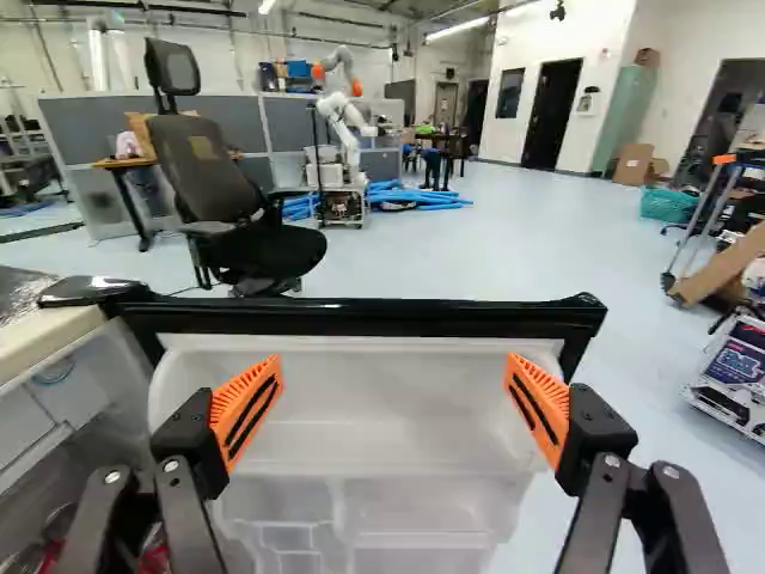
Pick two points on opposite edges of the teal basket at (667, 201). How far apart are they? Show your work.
True span ≈ 34.5 cm
Edge pixels: (663, 221), (670, 190)
Apparent span = √((670 - 663)² + (221 - 190)²) = 32 px
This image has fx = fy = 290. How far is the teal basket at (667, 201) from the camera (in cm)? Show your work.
Distance from the camera = focal length · true span / apparent span = 290 · 34.5 / 32 = 312.7 cm
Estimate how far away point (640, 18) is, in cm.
467.5
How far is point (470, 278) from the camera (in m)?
2.066
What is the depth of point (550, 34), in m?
5.696
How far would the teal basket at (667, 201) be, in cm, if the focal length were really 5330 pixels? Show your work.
Distance from the camera = focal length · true span / apparent span = 5330 · 34.5 / 32 = 5746.4 cm
